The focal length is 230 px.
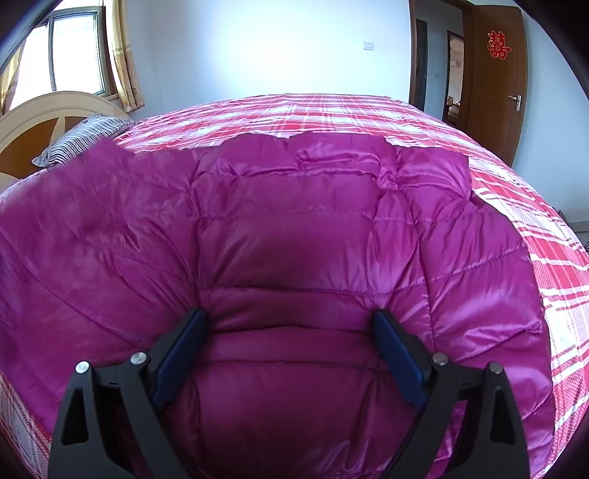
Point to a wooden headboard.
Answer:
(44, 118)

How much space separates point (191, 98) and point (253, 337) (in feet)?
7.555

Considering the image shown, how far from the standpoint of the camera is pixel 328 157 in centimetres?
17.2

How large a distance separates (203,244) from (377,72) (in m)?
2.233

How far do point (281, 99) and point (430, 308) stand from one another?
0.928m

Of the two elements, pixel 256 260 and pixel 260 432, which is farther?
pixel 256 260

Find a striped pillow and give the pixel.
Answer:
(84, 137)

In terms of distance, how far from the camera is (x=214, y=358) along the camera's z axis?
9.7 cm

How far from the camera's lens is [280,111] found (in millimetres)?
525

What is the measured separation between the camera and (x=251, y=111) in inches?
22.34

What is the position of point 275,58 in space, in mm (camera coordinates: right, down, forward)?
(-106, -1663, 1409)

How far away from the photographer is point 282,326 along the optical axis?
111 mm

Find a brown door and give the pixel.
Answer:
(493,81)

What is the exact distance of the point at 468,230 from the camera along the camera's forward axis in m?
0.130

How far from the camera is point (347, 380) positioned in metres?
0.087

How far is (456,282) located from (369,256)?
6.1cm

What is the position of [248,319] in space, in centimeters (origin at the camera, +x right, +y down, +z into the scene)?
(-2.0, 3.4, 11.1)

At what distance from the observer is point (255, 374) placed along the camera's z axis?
0.091 metres

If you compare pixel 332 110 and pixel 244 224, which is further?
pixel 332 110

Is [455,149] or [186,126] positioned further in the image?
[186,126]
